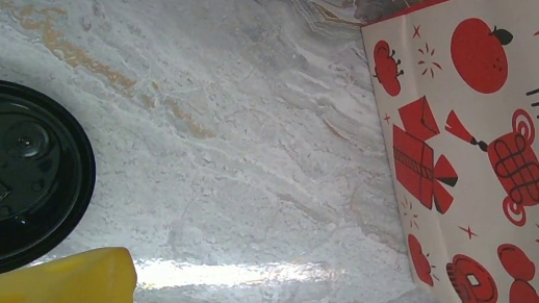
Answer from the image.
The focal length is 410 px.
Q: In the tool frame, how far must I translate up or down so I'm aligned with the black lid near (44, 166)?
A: 4.1 centimetres down
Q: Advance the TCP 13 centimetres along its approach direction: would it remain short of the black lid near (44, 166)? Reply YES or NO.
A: NO
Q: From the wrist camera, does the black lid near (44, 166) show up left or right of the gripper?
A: left
